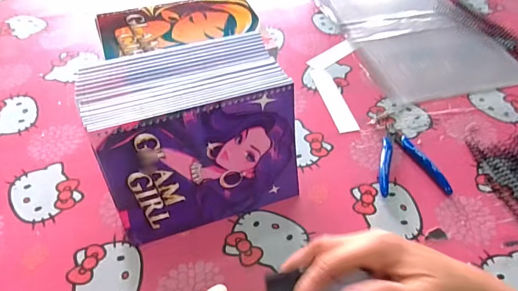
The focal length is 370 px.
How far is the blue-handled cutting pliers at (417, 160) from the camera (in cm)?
48.8
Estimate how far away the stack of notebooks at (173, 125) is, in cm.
41.9
